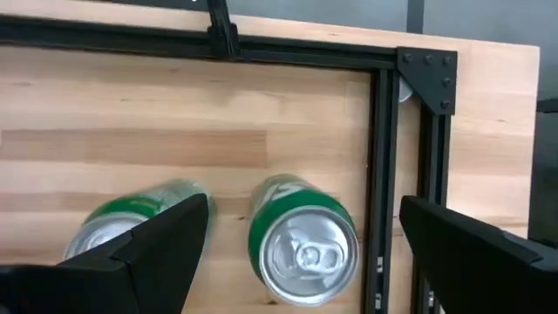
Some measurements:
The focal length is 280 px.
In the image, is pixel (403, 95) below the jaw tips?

no

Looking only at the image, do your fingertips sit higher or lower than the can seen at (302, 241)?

higher

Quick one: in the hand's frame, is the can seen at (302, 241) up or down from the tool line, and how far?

3.7 centimeters down

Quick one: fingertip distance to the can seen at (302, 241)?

4.5 centimeters

